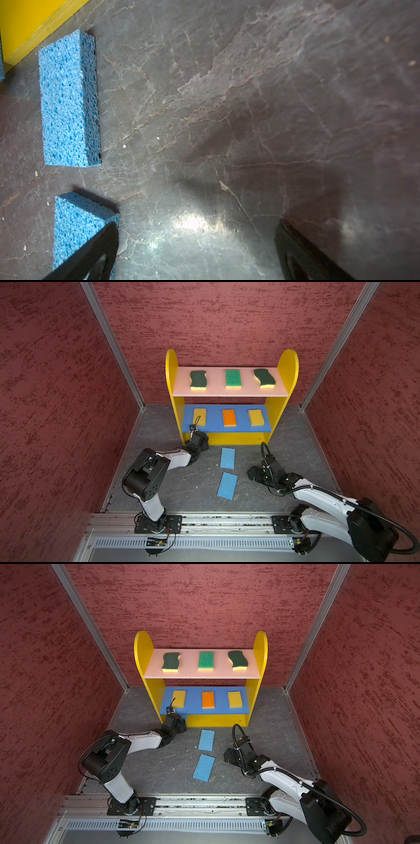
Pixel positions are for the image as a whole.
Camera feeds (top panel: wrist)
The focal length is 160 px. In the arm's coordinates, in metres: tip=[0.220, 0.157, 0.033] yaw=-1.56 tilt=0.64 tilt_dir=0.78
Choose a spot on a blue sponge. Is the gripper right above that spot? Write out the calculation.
Blue sponge: pixel (69, 99)
Spot straight below the gripper: (207, 215)
Offset right in the picture ≈ -0.136 m
Offset up in the picture ≈ 0.085 m
Picture right, in the arm's axes = (cos(yaw), sin(yaw)) = (cos(-1.56), sin(-1.56)) = (0.011, -1.000)
Picture up, in the arm's axes = (-sin(yaw), cos(yaw)) = (1.000, 0.011)
Move = offset right × picture right + offset up × picture up = -0.136 × (0.011, -1.000) + 0.085 × (1.000, 0.011) = (0.084, 0.137) m
Goal = tip + move = (0.220, 0.157) + (0.084, 0.137) = (0.304, 0.294) m
Distance to move = √(0.084² + 0.137²) = 0.161 m
Lined up (within 0.02 m)? 0.161 ≥ 0.02, so no
